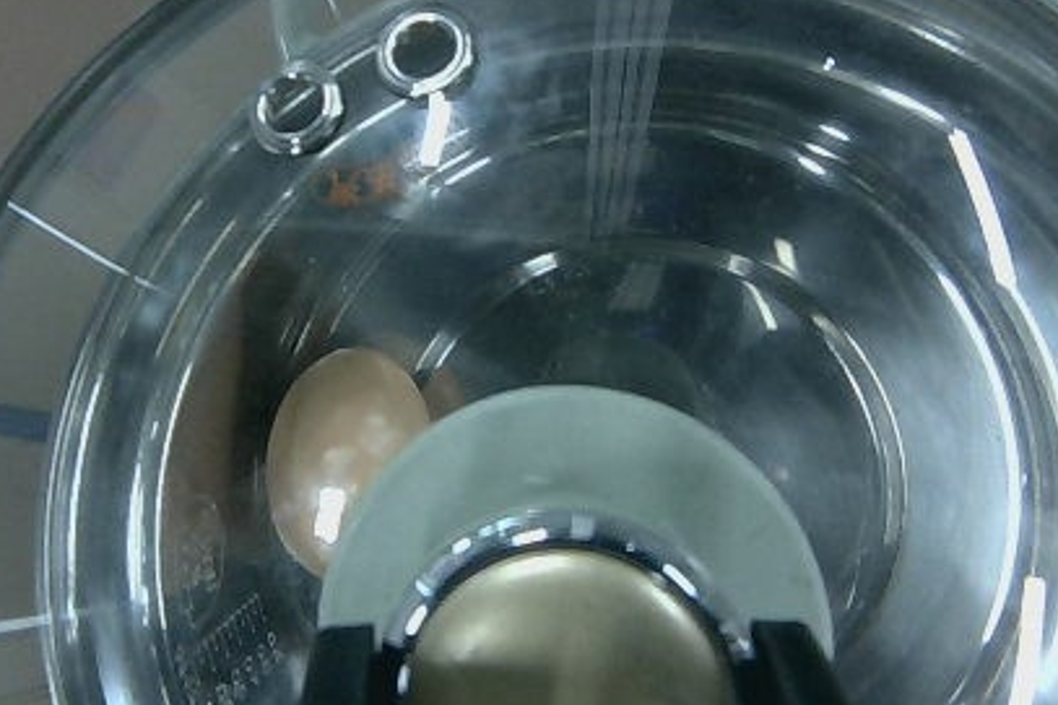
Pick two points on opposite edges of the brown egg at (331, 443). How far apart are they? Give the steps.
True size ≈ 4.8 cm
Edge pixels: (275, 523), (391, 360)
Apparent size = √((391 − 275)² + (523 − 360)²) = 200 px
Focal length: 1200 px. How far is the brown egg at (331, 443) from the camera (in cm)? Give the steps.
Distance from the camera = focal length × true size ÷ apparent size = 1200 × 4.8 ÷ 200 = 28.8 cm
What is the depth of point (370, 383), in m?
0.296
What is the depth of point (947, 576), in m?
0.283
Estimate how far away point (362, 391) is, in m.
0.294
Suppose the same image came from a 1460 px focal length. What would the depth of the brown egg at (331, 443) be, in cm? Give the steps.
Distance from the camera = focal length × true size ÷ apparent size = 1460 × 4.8 ÷ 200 = 35.0 cm
